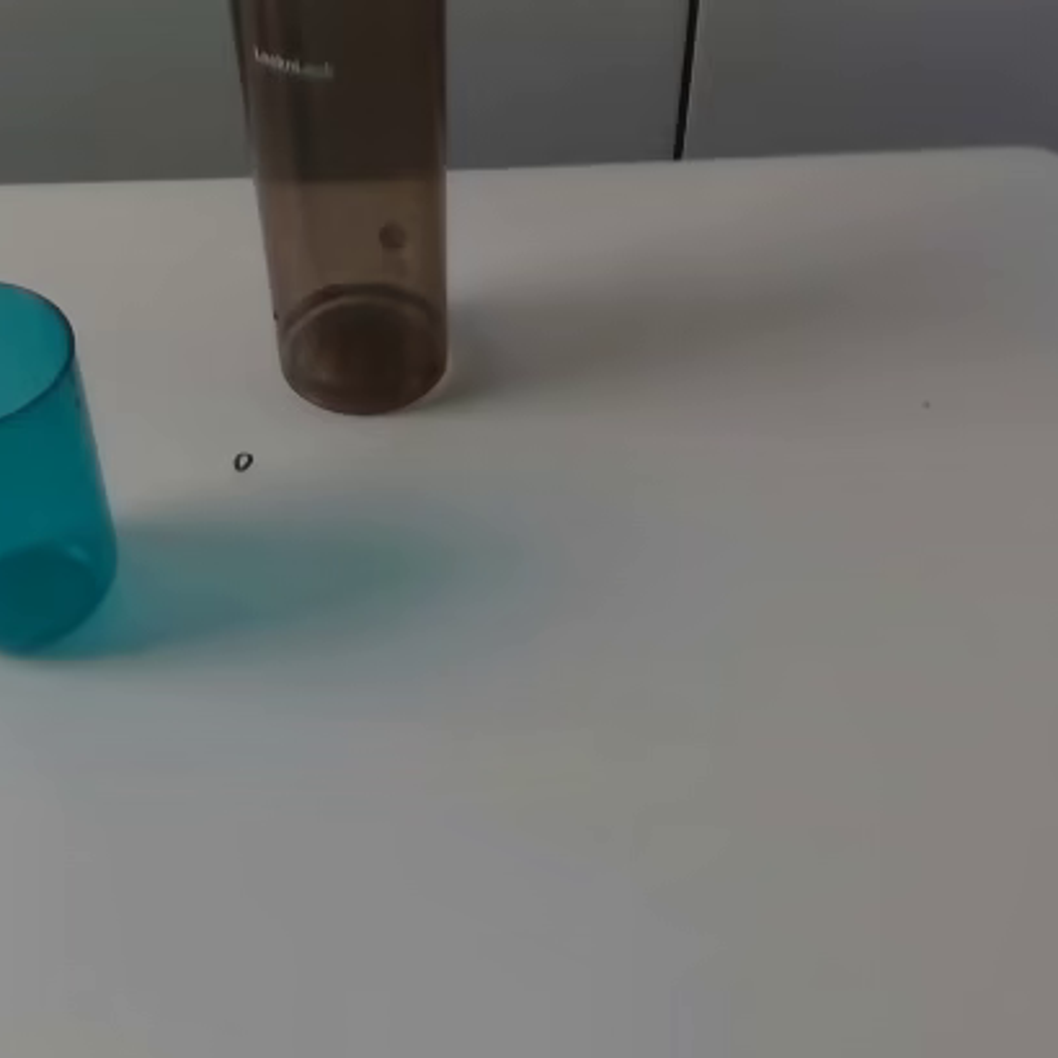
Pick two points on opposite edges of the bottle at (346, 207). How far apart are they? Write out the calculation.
Actual size ≈ 6.0 cm
Edge pixels: (261, 207), (442, 207)
Size in pixels = 442 − 261 = 181 px
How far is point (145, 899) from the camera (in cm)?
43.5
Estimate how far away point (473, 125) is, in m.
0.751
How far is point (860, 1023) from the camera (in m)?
0.411
